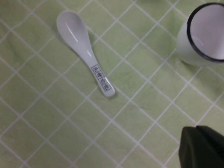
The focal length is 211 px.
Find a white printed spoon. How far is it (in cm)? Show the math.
Location: (86, 51)
Edges: (62, 12), (111, 96)
Apparent span = √((111 - 62)² + (96 - 12)²) = 97 px
Physical span ≈ 13.4 cm
Distance = focal length × physical span / apparent span = 211 × 13.4 / 97 = 29.1 cm
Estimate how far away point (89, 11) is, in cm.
32.8
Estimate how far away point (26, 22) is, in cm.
32.0
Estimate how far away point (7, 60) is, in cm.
30.7
